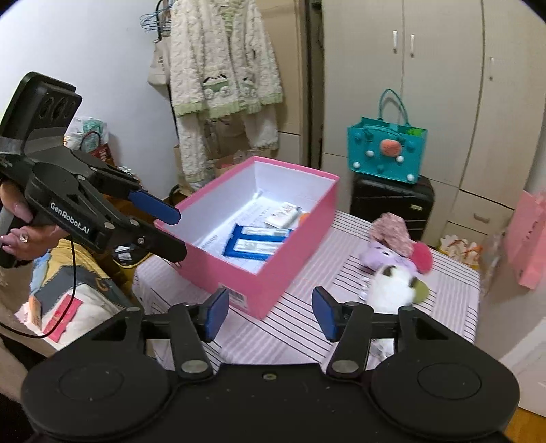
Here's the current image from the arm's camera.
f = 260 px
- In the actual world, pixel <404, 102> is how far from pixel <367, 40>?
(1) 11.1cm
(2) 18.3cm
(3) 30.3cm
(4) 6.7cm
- 3
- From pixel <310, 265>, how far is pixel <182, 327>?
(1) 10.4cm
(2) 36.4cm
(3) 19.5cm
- 2
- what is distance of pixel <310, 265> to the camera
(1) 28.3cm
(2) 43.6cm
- 2
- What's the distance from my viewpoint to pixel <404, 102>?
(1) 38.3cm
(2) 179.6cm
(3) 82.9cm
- 3
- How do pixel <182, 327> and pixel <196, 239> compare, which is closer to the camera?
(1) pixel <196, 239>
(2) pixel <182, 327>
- 2
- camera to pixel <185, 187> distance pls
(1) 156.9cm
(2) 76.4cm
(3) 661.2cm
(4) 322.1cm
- 1
